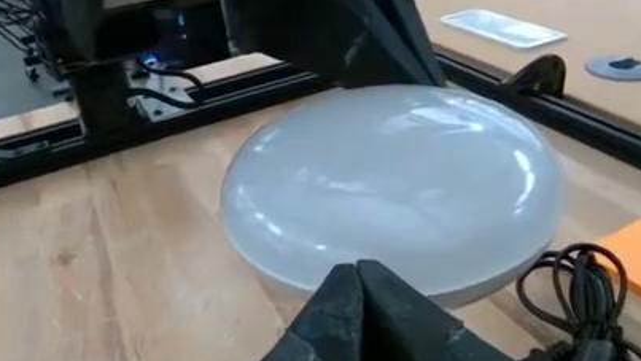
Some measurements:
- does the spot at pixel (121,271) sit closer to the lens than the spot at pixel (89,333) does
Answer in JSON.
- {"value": false}
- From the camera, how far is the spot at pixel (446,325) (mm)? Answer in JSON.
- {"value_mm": 76}
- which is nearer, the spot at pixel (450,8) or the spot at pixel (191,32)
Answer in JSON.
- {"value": "spot at pixel (450,8)"}
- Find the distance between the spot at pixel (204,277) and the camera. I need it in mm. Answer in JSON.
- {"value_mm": 355}
